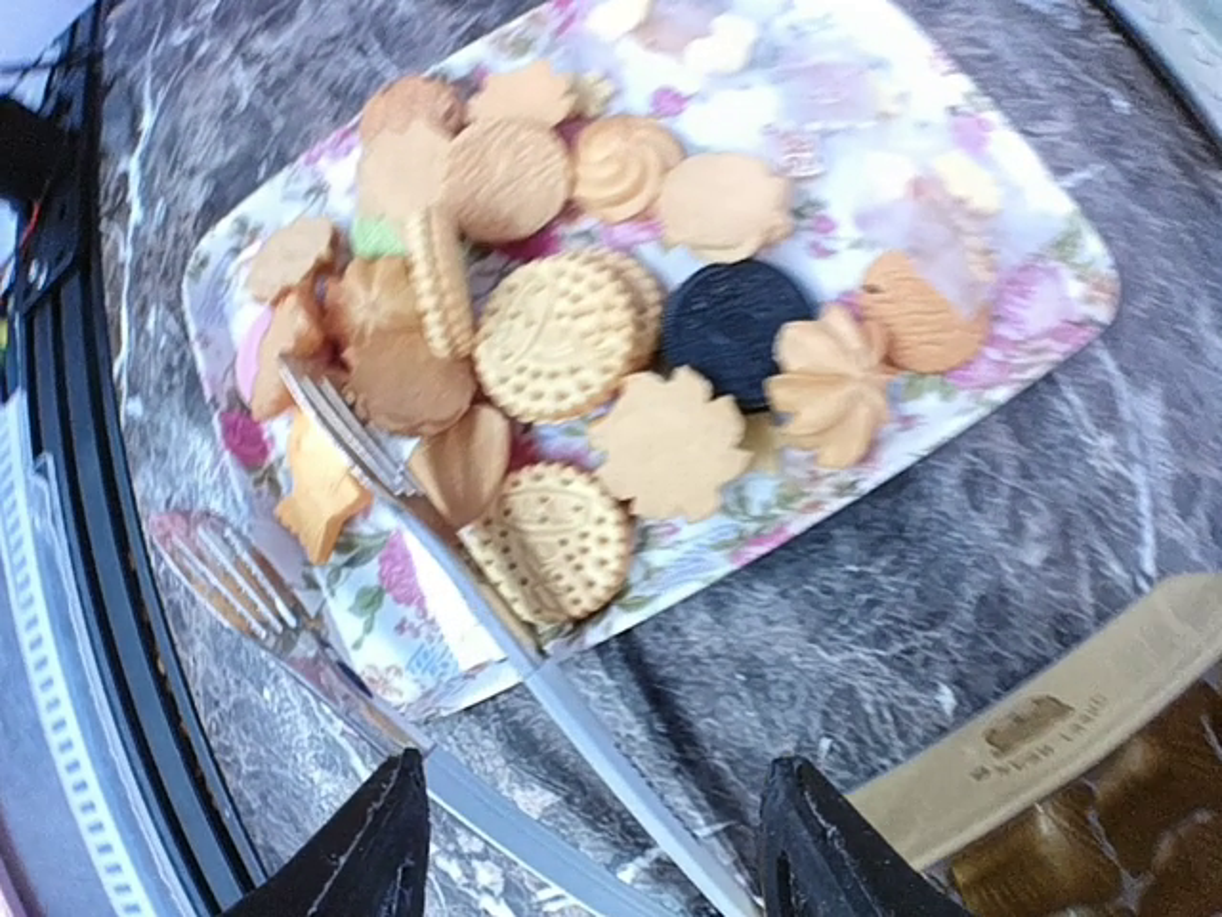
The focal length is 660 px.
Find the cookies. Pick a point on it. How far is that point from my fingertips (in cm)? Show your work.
Where the fingertips would meet: at (595, 791), depth: about 9.4 cm
Cookies: at (556, 335), depth: about 17.9 cm
Ahead = object depth - fingertip depth = 17.9 - 9.4 = 8.5 cm
Right of the fingertips: about -1.1 cm
Down from the fingertips: about -8.6 cm
Straight-line distance = sqrt(ahead^2 + right^2 + down^2) = sqrt(8.5^2 + (-1.1)^2 + (-8.6)^2) = 12.1 cm
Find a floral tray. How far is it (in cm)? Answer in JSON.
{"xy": [1041, 287], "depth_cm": 17.1}
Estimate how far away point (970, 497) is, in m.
0.176
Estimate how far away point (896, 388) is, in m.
0.180
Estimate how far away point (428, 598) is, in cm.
20.2
